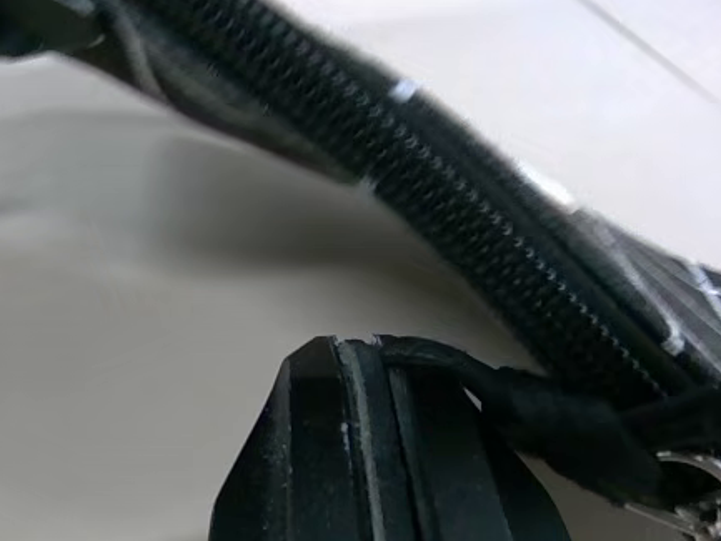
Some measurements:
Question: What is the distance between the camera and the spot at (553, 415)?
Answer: 7.6 centimetres from the camera.

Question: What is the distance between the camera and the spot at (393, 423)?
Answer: 6.9 centimetres from the camera.

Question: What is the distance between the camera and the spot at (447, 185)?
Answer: 8.2 centimetres from the camera.

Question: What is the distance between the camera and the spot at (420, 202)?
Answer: 8.3 centimetres from the camera.

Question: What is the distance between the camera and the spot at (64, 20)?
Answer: 9.6 centimetres from the camera.

